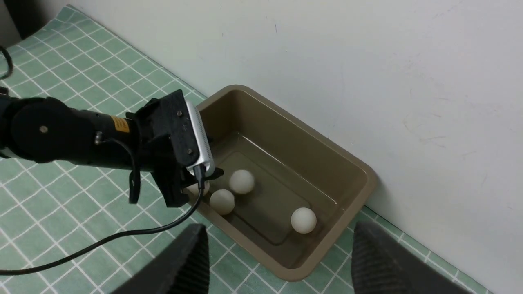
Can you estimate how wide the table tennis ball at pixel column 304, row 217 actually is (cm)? 3.9 cm
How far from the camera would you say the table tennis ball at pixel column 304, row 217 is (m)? 0.566 m
